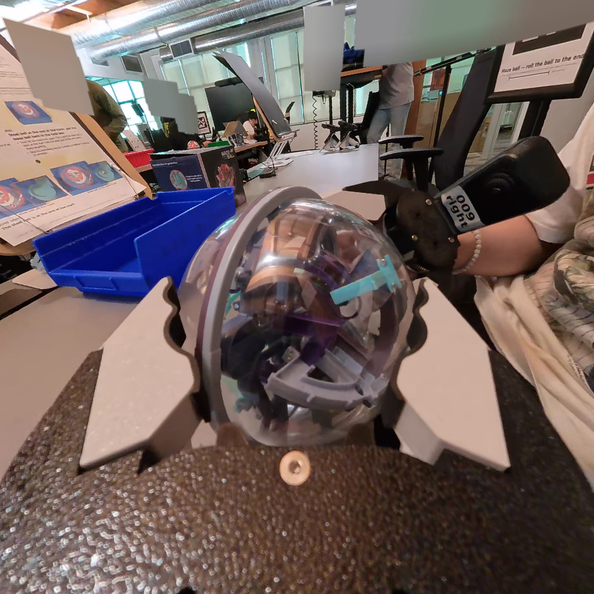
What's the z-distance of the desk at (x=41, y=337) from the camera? 34.9 centimeters.
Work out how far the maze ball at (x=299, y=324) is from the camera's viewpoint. 11.8 centimeters.
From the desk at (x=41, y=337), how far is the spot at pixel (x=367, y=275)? 45.7 centimeters.
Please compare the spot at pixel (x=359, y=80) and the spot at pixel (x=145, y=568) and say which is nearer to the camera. The spot at pixel (x=145, y=568).
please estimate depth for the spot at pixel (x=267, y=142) 403.8 centimeters.
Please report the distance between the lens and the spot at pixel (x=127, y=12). 460.9 centimeters.
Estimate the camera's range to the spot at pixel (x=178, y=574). 3.8 centimeters.
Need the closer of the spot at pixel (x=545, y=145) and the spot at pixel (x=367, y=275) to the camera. The spot at pixel (x=367, y=275).
